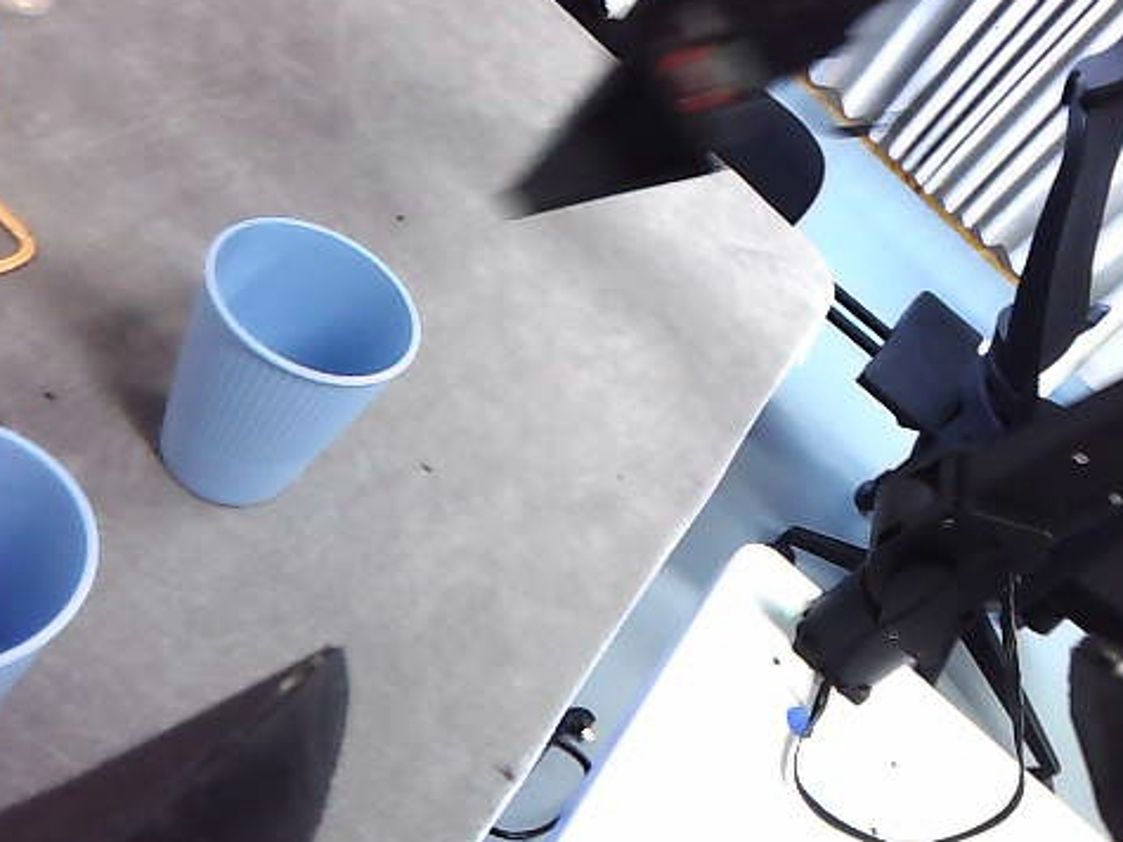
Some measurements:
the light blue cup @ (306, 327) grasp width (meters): 0.075
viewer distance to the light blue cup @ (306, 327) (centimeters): 45.8
